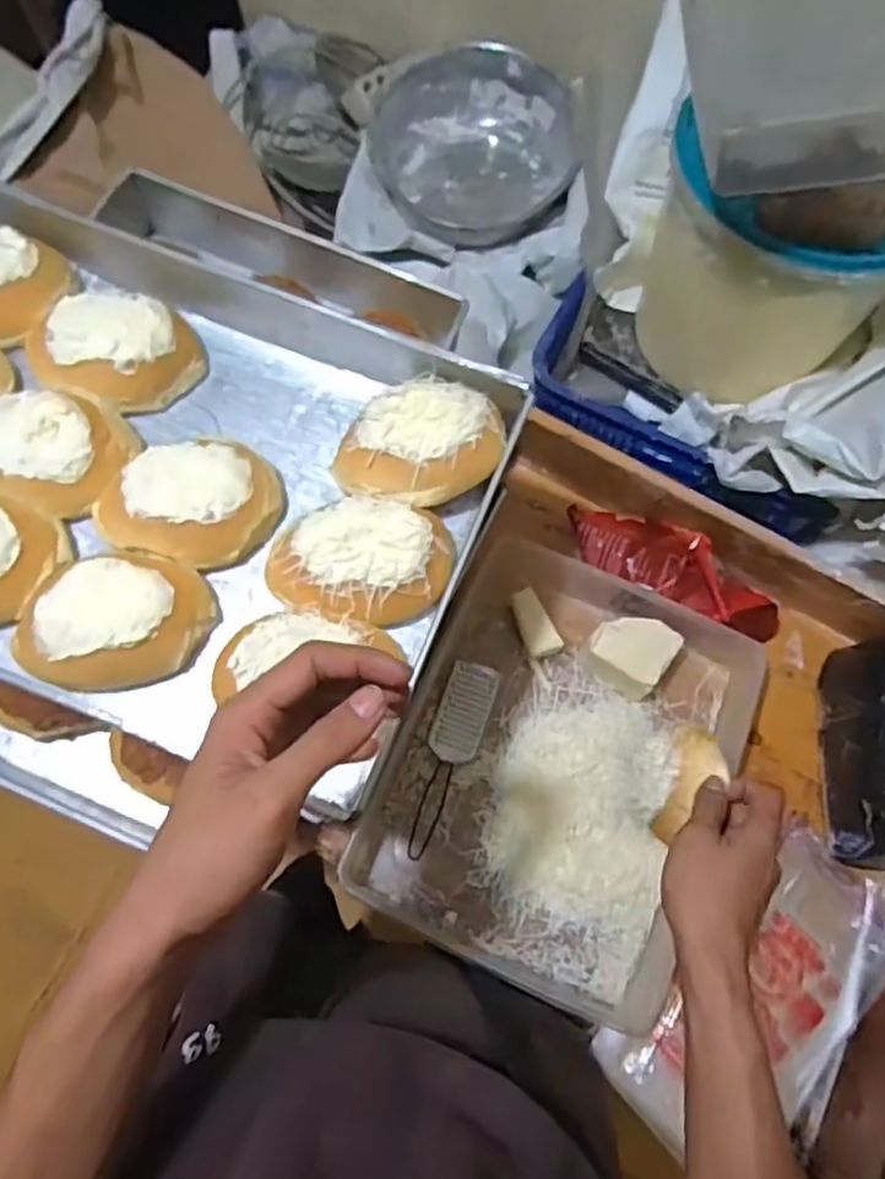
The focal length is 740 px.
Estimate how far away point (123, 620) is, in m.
0.492
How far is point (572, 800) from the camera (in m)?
0.661
